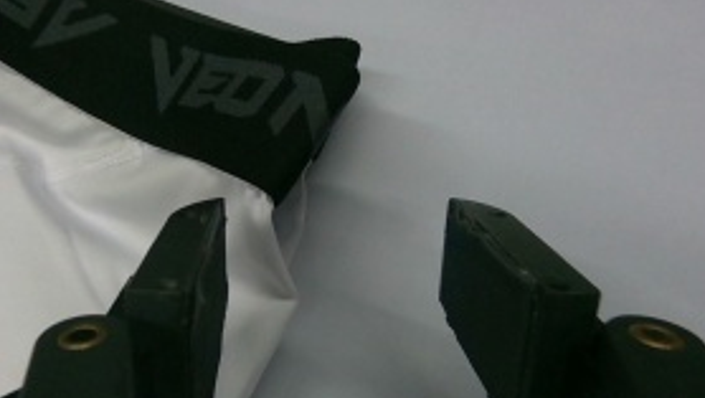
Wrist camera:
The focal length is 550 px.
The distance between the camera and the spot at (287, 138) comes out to 14.5cm.
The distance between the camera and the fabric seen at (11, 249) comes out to 13.5cm.
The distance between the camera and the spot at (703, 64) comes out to 16.7cm.
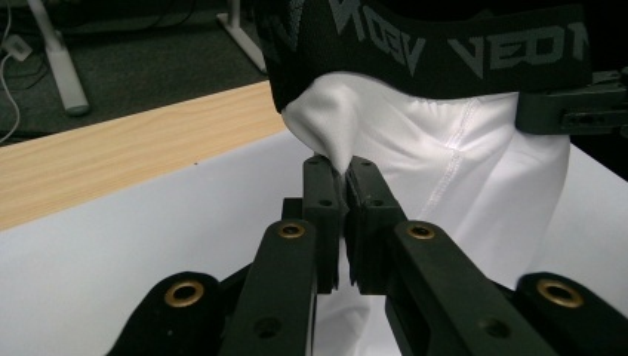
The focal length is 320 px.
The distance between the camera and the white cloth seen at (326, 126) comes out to 10.7cm.
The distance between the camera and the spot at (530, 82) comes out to 15.7cm.
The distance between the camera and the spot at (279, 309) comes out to 5.1cm.
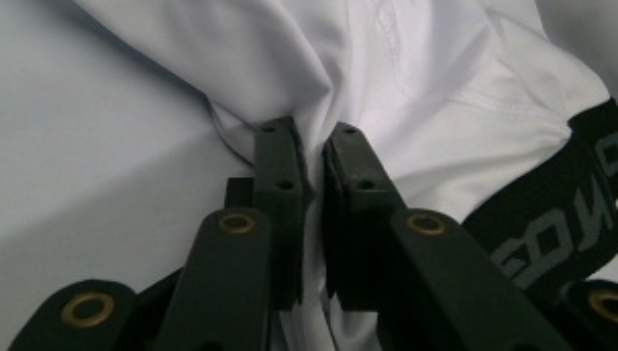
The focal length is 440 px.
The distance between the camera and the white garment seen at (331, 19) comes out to 11.2cm.
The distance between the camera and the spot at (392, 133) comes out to 12.8cm.
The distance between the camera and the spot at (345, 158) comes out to 9.1cm.
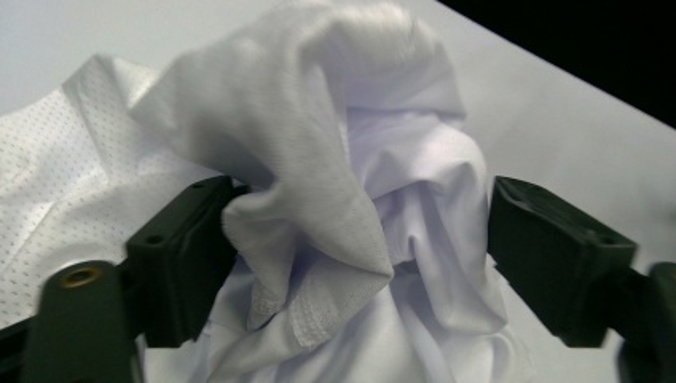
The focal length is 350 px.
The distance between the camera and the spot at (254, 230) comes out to 7.7cm.
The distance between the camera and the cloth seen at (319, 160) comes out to 6.6cm.
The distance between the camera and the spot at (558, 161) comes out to 26.0cm.
